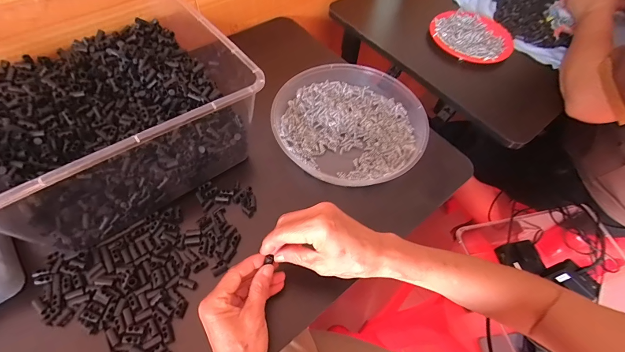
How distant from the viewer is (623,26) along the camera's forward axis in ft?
2.171

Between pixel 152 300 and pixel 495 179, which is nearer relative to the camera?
pixel 152 300

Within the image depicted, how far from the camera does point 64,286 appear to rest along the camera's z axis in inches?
13.45

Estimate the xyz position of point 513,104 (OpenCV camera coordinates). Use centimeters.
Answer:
(40.0, -14.2, 61.4)

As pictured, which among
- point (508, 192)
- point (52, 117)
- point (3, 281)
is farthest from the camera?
point (508, 192)

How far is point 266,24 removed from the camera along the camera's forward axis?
2.126 ft

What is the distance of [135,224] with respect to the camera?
383mm

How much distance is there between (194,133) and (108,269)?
0.607 ft

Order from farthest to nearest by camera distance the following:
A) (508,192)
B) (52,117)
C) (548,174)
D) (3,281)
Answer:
(508,192) > (548,174) > (52,117) > (3,281)

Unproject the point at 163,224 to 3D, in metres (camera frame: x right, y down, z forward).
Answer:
(-0.186, 0.060, 0.385)

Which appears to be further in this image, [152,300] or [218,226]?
[218,226]

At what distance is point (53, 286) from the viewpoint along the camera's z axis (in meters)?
0.340

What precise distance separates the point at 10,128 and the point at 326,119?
403 millimetres

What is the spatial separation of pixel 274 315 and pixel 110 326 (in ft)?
0.568

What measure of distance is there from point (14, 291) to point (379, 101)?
0.539m

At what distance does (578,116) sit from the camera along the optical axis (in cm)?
56.0

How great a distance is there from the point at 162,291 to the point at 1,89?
32.7cm

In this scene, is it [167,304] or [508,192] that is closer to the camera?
[167,304]

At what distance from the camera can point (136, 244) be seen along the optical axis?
37.1 cm

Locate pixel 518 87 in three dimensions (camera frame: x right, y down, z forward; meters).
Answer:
(0.404, -0.173, 0.605)

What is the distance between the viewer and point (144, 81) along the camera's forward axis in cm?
41.4

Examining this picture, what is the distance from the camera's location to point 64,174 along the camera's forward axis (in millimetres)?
256

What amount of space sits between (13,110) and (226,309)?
14.07 inches
